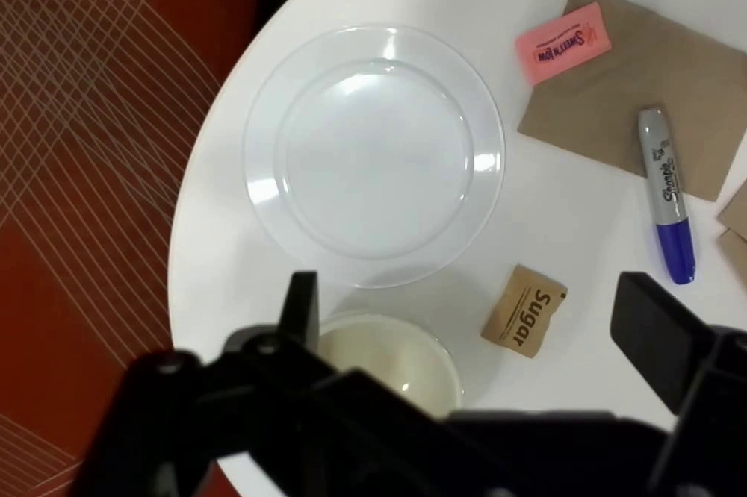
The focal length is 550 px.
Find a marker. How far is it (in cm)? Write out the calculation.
Pixel: (671, 218)
Edges: (647, 109), (684, 283)
Size in the image = √((684 - 647)² + (283 - 109)²) = 178 px
Physical size ≈ 13.6 cm
Depth = focal length × physical size / size in the image = 550 × 13.6 / 178 = 42.0 cm
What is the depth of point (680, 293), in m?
0.435
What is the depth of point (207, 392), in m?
0.108
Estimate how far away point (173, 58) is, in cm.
64.0
